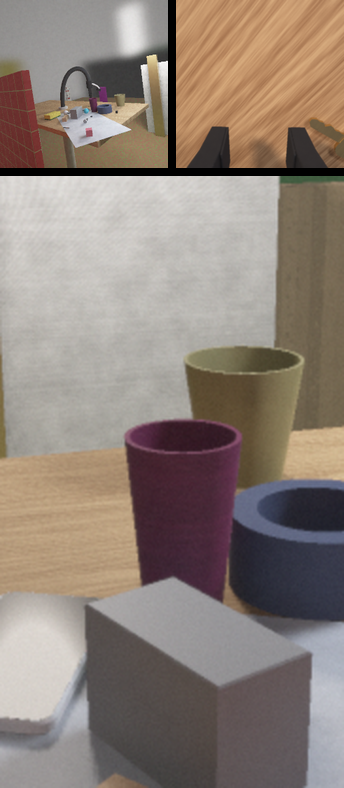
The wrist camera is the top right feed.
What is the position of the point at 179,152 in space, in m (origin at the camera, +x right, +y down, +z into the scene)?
(-0.058, 0.050, 0.163)

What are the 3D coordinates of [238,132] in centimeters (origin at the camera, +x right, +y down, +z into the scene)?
(-1.5, 3.4, 15.5)

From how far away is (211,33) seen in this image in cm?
12.8

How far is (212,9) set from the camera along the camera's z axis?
123mm

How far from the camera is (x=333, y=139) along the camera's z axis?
156 millimetres

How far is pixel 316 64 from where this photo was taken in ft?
0.442

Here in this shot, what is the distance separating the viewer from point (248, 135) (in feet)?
0.511

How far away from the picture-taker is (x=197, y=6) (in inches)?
4.84

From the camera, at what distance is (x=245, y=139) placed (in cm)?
15.7

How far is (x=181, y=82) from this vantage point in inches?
5.55

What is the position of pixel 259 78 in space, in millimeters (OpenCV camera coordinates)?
(0, -4, 139)

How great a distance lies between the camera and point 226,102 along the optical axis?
146 mm
